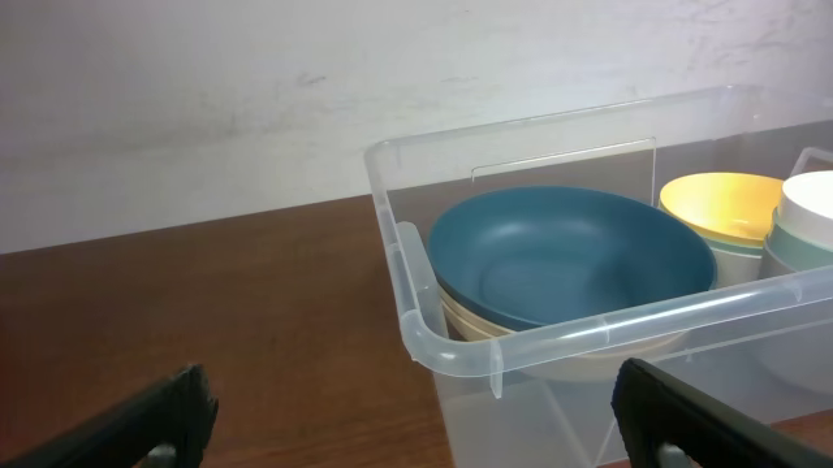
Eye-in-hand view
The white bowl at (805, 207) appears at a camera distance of 22.5 cm.
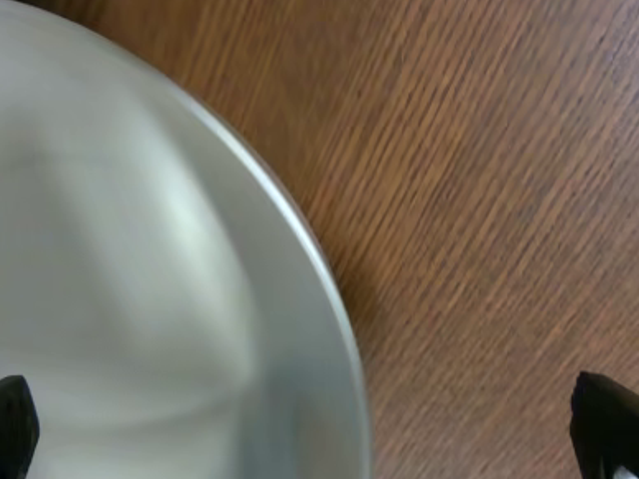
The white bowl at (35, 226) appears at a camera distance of 18.1 cm.
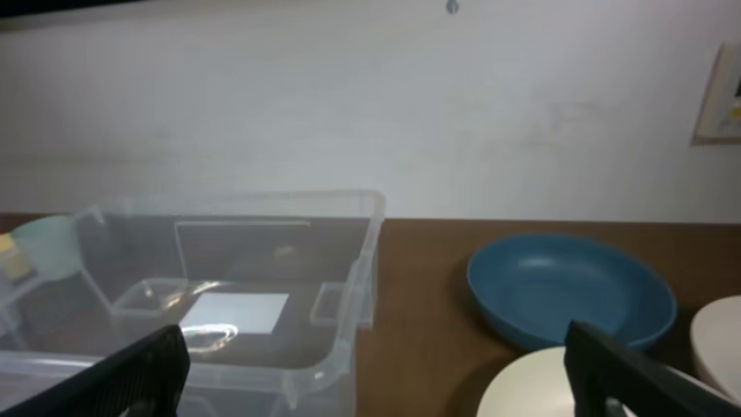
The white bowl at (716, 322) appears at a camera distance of 36.2 cm.
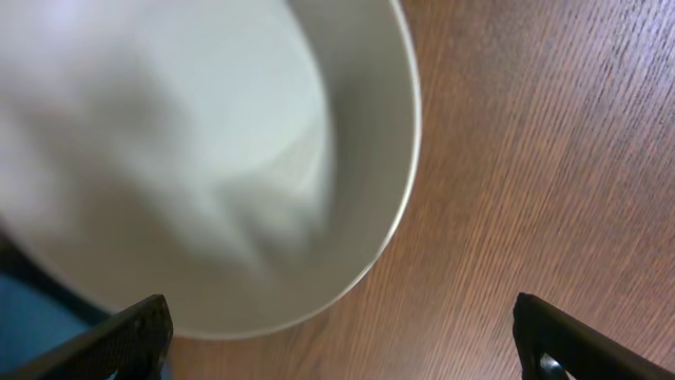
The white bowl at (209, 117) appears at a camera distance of 17.8 cm.
